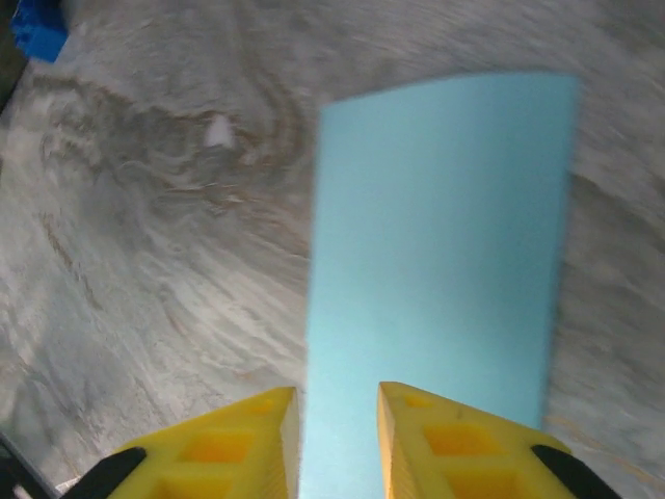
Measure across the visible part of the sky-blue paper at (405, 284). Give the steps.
Physical size ~ 9.6 cm
Opposite edges: (311, 279), (554, 293)
Size in the image = sqrt((554 - 311)**2 + (293 - 279)**2) = 243 px
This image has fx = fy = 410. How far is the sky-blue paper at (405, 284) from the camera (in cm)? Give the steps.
Distance from the camera = focal length * physical size / size in the image = 410 * 9.6 / 243 = 16.2 cm
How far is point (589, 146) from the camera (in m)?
0.123
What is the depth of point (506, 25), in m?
0.136
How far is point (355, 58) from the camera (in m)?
0.168
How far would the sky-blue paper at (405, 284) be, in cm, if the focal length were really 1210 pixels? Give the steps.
Distance from the camera = focal length * physical size / size in the image = 1210 * 9.6 / 243 = 47.8 cm
